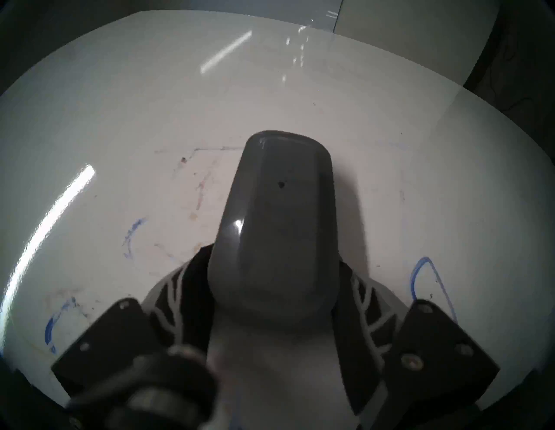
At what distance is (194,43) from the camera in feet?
0.991

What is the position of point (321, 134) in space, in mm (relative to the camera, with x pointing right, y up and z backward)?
(43, 76, -197)

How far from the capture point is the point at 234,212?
100mm

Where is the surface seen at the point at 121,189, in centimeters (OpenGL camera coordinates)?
(-10.2, 1.6, -12.8)

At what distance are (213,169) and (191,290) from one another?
95 mm

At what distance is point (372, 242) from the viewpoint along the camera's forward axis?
0.136 meters

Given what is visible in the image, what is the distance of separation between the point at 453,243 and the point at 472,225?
0.043m

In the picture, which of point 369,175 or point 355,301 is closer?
point 355,301

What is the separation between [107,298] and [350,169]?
7.30 inches

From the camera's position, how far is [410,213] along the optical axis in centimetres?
15.7

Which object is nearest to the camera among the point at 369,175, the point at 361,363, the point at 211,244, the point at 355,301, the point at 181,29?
the point at 361,363

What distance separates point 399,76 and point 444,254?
38.2 cm

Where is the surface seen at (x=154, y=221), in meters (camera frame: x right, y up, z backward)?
(-0.073, -0.005, -0.120)

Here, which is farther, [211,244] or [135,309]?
[211,244]

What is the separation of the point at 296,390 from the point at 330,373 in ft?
0.058

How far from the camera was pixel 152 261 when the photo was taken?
107 mm

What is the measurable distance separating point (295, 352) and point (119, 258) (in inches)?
4.05

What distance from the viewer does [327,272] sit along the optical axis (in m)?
0.091

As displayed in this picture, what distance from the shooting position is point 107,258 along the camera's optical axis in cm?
10.2

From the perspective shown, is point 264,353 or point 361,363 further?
point 264,353

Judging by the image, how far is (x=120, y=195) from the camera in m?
0.126

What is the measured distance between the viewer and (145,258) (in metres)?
0.107

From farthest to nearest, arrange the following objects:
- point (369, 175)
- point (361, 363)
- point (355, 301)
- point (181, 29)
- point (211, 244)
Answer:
point (181, 29), point (369, 175), point (211, 244), point (355, 301), point (361, 363)
